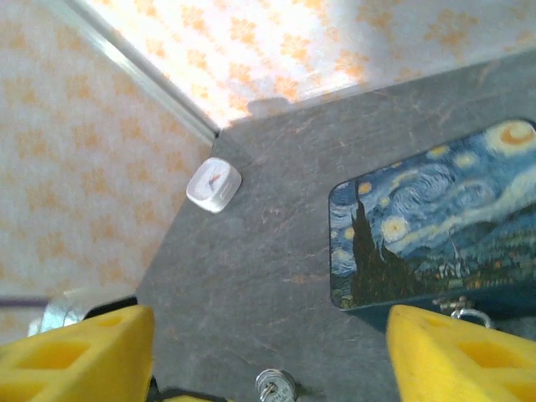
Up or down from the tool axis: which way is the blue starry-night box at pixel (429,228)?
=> Shift down.
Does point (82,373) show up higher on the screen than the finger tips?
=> No.
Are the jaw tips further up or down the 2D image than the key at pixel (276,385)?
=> In the 2D image, the jaw tips appear further up.
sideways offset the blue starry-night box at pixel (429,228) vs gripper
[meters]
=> It comes to 0.118 meters right.
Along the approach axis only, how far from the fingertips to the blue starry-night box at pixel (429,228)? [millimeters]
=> Still 142 millimeters.
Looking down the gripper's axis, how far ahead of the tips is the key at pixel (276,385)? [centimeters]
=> Roughly 13.6 centimeters ahead of the tips.
